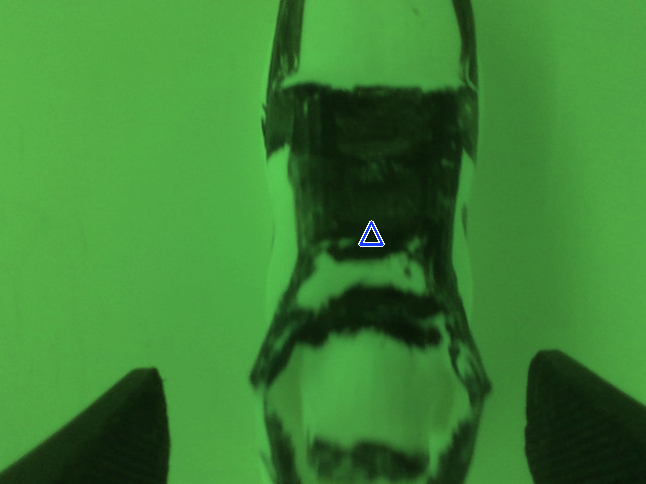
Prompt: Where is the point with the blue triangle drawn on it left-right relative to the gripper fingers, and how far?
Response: Right by 4 millimetres

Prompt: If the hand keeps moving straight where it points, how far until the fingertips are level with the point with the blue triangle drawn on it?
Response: 21 millimetres

